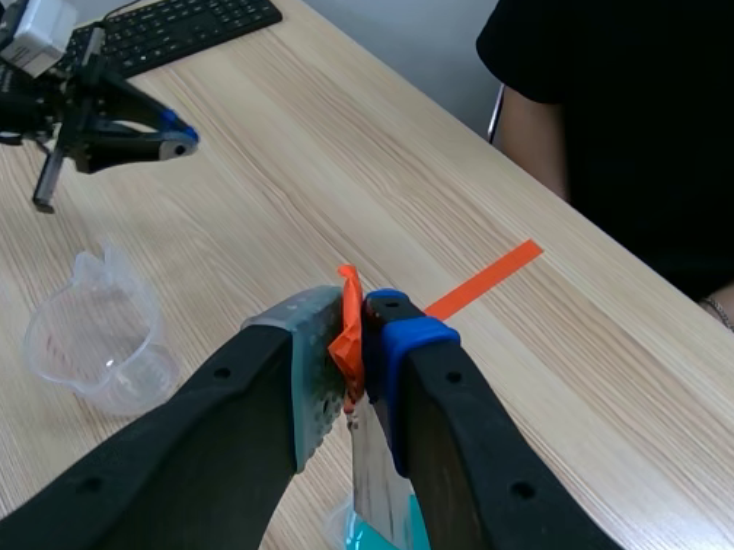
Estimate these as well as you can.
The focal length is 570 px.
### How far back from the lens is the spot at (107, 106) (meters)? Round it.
0.44

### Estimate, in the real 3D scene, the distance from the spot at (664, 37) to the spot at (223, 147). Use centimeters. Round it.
46

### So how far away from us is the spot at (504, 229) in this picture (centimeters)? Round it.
56

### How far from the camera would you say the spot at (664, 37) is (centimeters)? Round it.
50

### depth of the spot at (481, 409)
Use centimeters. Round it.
8

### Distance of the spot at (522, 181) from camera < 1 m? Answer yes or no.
yes

